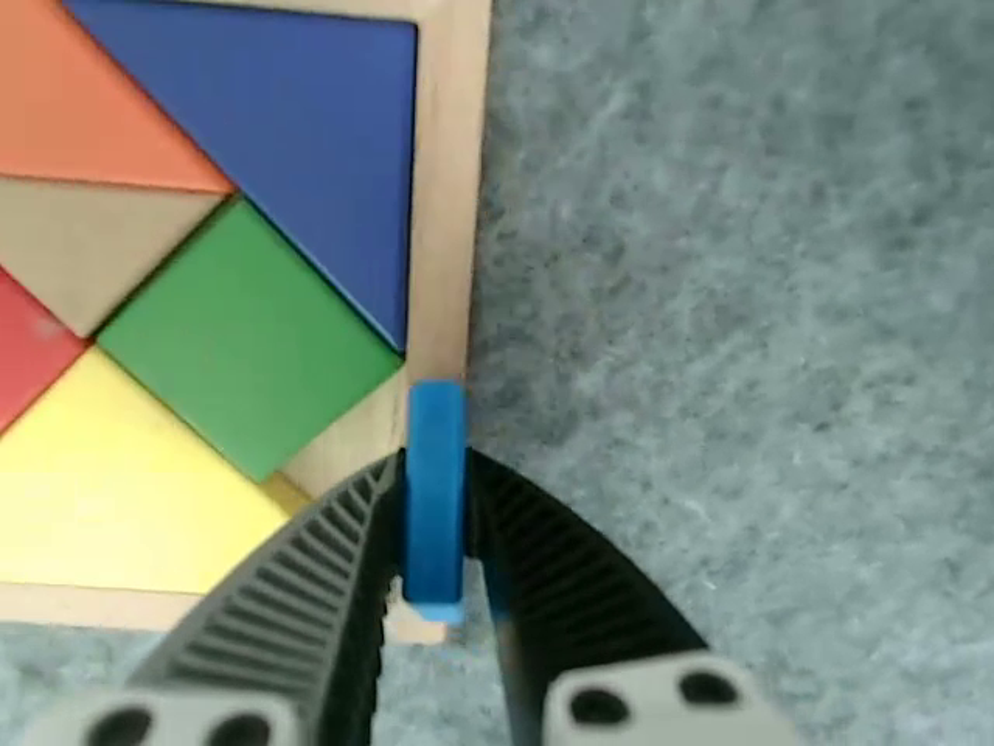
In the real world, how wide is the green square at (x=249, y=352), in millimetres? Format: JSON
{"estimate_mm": 35}

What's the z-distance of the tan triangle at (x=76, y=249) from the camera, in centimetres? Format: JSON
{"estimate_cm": 10.5}

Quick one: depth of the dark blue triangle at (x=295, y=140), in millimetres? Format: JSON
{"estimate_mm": 99}

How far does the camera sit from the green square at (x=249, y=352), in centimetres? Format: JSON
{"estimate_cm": 11.3}

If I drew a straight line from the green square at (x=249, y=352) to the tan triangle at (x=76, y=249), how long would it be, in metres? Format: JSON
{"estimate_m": 0.028}

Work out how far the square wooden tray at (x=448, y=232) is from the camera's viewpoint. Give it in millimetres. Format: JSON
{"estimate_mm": 106}

